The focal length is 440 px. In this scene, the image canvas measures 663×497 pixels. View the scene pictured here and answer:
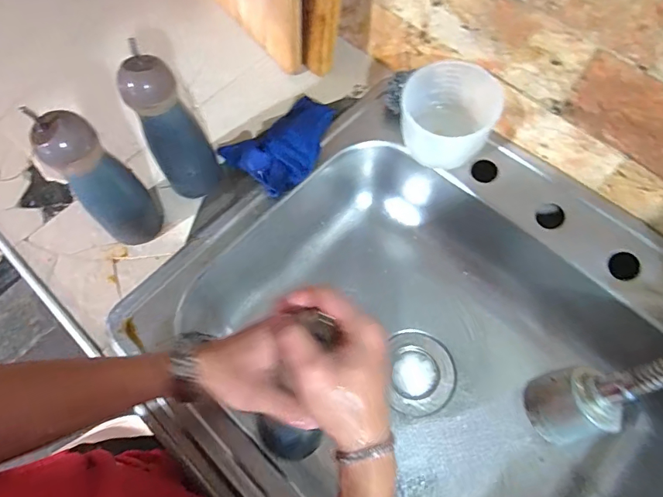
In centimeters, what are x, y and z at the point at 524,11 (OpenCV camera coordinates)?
(20.7, -25.4, 47.9)

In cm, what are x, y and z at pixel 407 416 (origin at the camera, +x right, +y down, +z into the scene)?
(10.3, 23.0, 60.9)

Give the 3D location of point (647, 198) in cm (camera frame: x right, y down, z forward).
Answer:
(37.4, -5.9, 53.1)

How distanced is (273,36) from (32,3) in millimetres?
519

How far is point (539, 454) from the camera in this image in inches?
22.60

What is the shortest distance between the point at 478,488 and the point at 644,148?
0.448m

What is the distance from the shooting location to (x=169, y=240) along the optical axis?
1.923ft

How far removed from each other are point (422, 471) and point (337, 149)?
44.7 centimetres

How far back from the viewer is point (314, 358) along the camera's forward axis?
32.5cm

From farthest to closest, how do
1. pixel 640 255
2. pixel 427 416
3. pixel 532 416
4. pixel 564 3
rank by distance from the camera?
1. pixel 427 416
2. pixel 640 255
3. pixel 564 3
4. pixel 532 416

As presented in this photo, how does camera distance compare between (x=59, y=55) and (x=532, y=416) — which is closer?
(x=532, y=416)

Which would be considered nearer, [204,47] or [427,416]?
[427,416]

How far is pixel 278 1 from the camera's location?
62.5 cm

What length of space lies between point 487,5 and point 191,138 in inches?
15.99

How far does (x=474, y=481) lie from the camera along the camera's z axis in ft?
1.866

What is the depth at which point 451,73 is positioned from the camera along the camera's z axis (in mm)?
593

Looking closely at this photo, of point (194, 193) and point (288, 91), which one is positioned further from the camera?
point (288, 91)

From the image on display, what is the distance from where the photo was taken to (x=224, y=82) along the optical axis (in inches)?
27.53

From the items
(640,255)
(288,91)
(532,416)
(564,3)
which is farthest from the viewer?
(288,91)

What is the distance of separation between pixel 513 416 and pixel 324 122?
1.573ft

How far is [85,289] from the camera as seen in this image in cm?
55.1

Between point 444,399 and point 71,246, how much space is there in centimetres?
54.5

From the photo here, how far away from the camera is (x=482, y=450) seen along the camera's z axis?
0.584m
